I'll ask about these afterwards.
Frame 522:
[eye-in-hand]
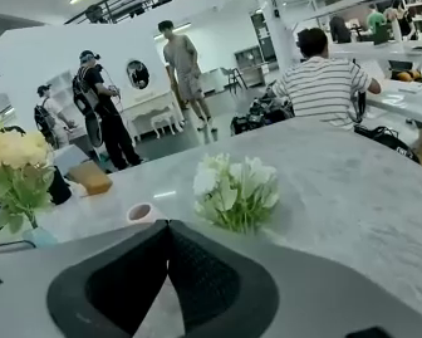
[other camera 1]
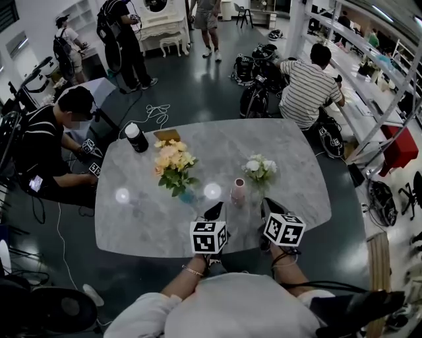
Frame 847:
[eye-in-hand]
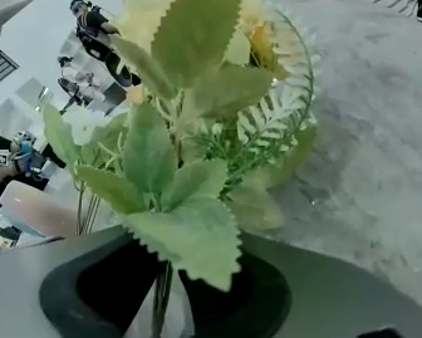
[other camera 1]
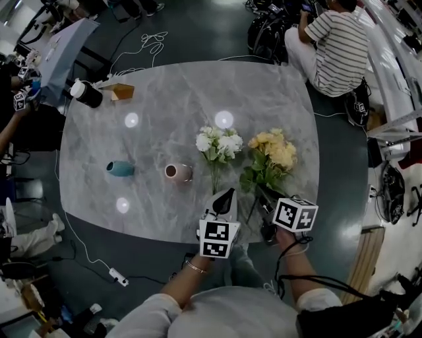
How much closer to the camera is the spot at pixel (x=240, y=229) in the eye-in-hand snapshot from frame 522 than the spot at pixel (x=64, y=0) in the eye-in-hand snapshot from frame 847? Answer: 158.7 centimetres.
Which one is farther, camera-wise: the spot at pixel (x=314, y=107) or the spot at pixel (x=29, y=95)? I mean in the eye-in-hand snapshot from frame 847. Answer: The spot at pixel (x=29, y=95).
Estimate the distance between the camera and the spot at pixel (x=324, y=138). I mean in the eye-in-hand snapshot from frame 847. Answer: 11.6 centimetres.
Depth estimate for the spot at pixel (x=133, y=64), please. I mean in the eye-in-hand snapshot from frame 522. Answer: 293.1 centimetres.
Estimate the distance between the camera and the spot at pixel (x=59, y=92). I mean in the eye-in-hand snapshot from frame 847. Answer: 318.9 centimetres.
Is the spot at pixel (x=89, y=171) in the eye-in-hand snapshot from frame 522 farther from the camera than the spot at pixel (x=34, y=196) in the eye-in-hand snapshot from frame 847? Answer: Yes.
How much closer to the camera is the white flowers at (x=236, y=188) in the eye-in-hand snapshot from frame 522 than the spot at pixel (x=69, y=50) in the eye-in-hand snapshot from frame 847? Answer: 228.8 centimetres.
